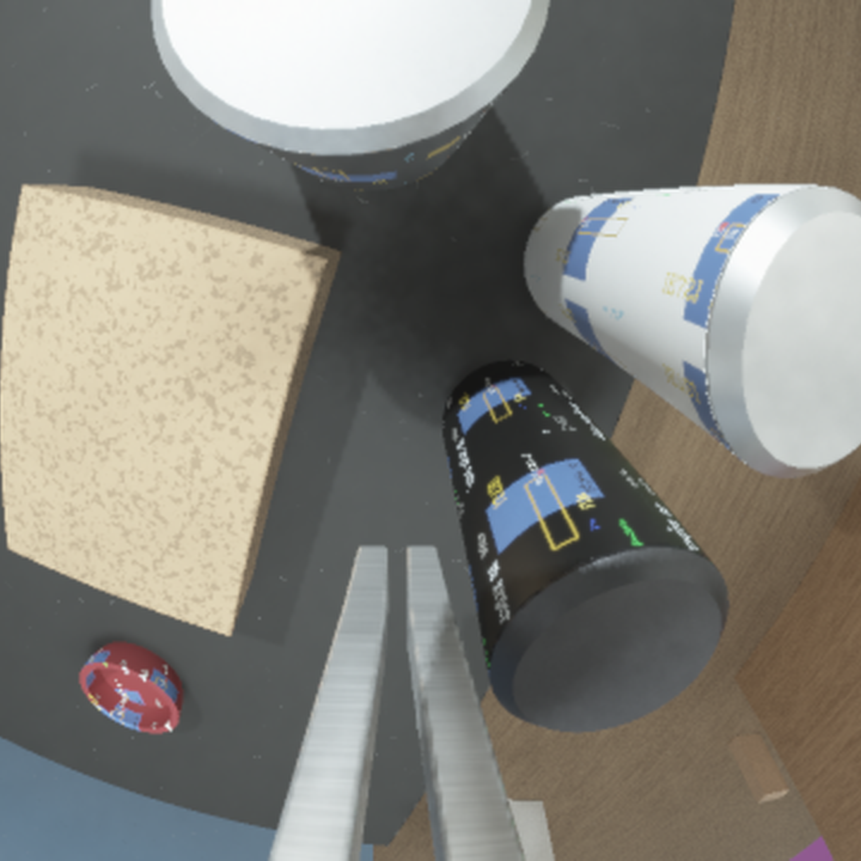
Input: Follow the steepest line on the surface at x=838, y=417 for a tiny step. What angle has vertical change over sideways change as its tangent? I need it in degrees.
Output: 0°
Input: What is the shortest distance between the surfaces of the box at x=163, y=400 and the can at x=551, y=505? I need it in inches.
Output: 2.2 inches
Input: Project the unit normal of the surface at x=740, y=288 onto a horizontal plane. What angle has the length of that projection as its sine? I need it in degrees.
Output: 45°
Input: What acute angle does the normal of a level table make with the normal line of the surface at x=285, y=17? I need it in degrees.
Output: 0°
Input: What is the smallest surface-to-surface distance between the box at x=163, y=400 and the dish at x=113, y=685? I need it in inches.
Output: 3.2 inches
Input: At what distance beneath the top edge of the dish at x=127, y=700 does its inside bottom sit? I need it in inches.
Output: 0.7 inches
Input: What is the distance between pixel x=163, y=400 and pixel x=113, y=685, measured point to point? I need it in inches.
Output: 9.2 inches
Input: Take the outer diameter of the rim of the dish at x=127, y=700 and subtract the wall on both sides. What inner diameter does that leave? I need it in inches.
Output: 2.3 inches
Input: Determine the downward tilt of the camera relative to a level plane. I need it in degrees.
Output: 67°
